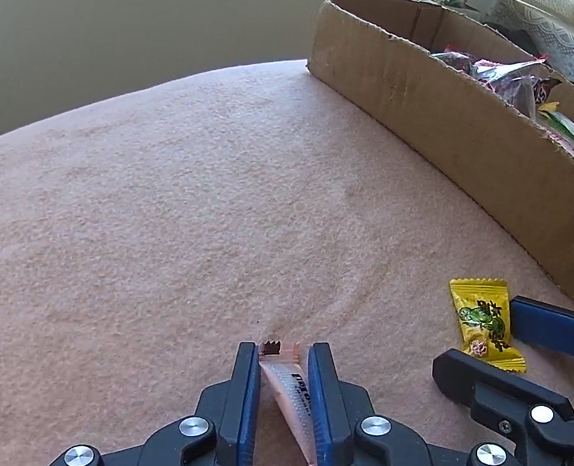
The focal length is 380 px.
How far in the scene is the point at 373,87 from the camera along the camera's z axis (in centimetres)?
21.8

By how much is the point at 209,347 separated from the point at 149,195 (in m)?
0.081

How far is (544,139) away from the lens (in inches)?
5.42

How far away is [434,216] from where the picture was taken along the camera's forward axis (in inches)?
7.24

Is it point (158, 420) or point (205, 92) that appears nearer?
point (158, 420)

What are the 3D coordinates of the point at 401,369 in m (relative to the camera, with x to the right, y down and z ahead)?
(0.042, 0.050, 0.128)

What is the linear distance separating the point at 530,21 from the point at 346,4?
1.071 meters

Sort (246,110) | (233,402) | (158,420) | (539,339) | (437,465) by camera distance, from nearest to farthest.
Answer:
(437,465) → (233,402) → (158,420) → (539,339) → (246,110)

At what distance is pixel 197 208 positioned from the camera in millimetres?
167

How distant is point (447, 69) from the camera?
0.542 feet

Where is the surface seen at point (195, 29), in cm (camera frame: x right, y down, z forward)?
(-15.8, -36.0, 58.1)

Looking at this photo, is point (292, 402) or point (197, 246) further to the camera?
point (197, 246)

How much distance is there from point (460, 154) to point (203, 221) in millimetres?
139

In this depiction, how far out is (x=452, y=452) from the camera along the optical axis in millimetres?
69

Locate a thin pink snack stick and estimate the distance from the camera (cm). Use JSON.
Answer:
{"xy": [292, 396], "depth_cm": 10.6}

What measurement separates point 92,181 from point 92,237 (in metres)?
0.038

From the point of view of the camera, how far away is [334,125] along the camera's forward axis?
8.83 inches

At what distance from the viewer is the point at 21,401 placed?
0.322 ft
